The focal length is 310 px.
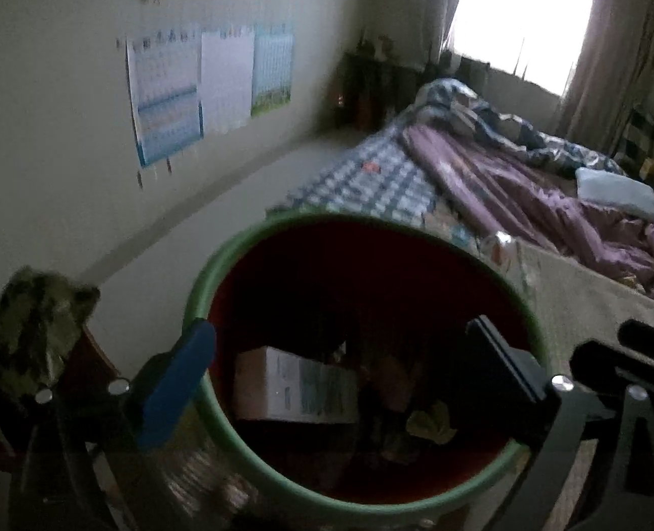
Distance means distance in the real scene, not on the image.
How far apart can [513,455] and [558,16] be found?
3.074 metres

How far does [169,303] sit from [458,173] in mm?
1310

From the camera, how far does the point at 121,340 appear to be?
99.6 cm

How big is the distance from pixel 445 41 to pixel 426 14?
0.297 meters

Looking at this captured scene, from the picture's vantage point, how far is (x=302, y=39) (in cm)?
164.2

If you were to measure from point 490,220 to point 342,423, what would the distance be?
37.05 inches

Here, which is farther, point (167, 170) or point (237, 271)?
point (167, 170)

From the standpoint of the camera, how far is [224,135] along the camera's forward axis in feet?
5.042

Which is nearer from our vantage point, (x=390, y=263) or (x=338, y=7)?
(x=390, y=263)

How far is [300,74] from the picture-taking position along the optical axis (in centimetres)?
184.2

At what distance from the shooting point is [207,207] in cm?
162.3

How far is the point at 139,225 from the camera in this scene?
4.228 ft

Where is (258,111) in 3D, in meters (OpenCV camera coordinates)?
(-0.424, -0.923, 1.683)

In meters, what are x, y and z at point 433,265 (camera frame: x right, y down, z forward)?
(0.095, 0.001, 0.267)

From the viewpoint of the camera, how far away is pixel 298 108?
6.668ft

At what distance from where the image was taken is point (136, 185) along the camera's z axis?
1172 millimetres
